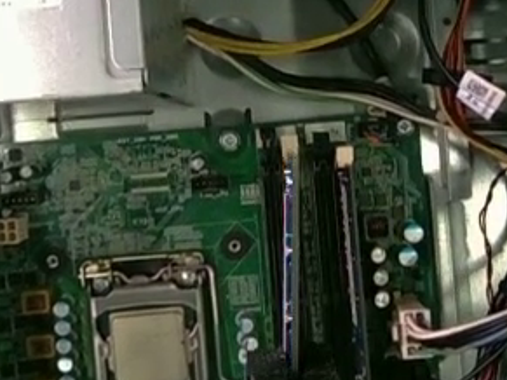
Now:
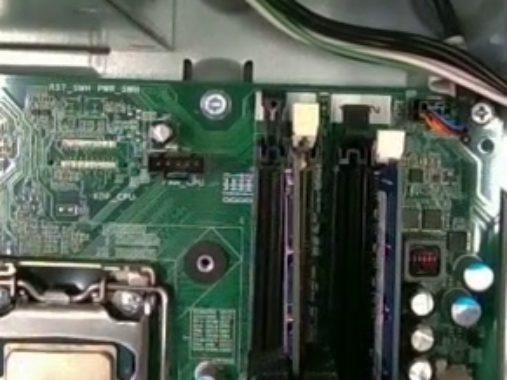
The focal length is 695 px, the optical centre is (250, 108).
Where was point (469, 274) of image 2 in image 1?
[407, 232]
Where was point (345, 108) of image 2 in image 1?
[314, 134]
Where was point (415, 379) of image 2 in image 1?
[379, 304]
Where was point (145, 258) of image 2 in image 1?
[195, 247]
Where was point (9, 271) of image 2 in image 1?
[106, 266]
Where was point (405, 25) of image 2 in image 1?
[348, 72]
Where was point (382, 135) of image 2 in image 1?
[338, 150]
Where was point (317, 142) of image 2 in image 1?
[299, 158]
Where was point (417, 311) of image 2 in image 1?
[375, 260]
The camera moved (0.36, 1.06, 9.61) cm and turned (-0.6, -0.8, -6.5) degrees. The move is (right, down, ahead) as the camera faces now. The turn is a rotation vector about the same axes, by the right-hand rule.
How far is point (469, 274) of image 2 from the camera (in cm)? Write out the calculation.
In image 1: (407, 232)
Lens distortion: small
Corrected for the turn = (407, 232) rotated by (0.6, 0.8, 6.5) degrees = (402, 242)
Parallax in x = 402 − 469 = -67 px
Pixels from centre = 402 − 250 = 152 px
Depth = (focal length × move right − pixels from centre × move ahead) ÷ parallax = (695 × 0.36 − 152 × 9.61) ÷ (-67) = (250.2 − 1460.72) ÷ (-67) = -1210.52 ÷ (-67) = 18.1 cm
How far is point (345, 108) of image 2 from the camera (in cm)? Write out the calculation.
In image 1: (314, 134)
Lens distortion: small
Corrected for the turn = (314, 134) rotated by (0.6, 0.8, 6.5) degrees = (321, 134)
Parallax in y = 134 − 108 = 26 px
Pixels from centre = 134 − 108 = 26 px
Depth = (focal length × move down − pixels from centre × move ahead) ÷ parallax = (695 × 1.06 − 26 × 9.61) ÷ 26 = (736.7 − 249.86) ÷ 26 = 486.84 ÷ 26 = 18.7 cm
